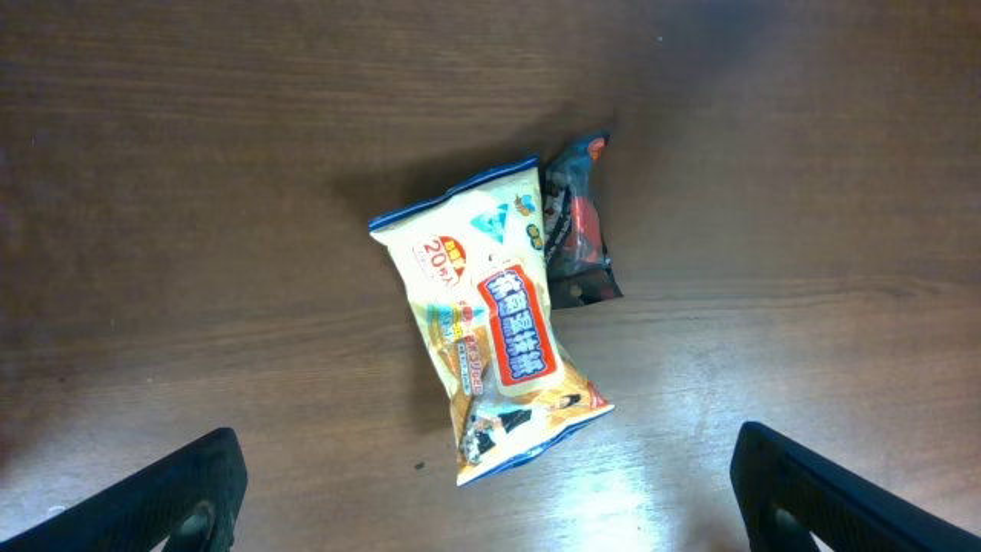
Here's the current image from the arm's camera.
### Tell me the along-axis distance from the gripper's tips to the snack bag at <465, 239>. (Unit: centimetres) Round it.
26

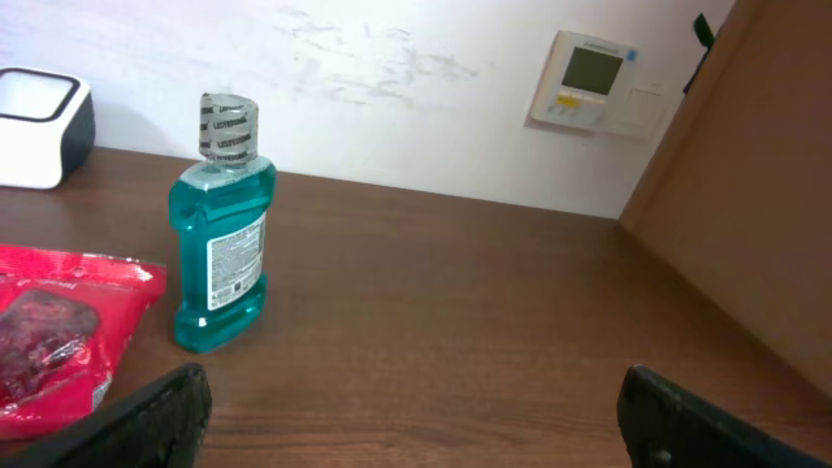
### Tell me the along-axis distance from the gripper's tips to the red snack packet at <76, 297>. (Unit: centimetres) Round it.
15

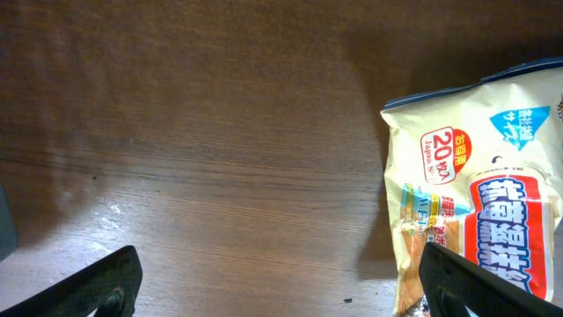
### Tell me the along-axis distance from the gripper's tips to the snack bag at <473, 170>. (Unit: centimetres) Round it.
10

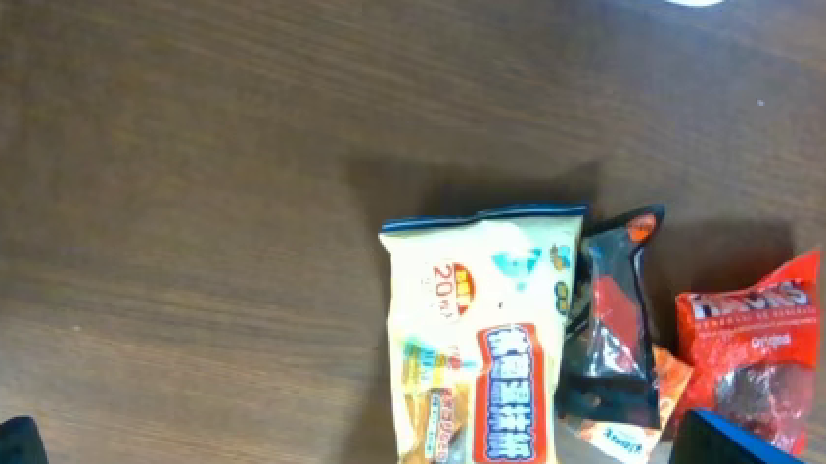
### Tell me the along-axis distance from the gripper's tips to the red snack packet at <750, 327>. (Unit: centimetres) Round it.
26

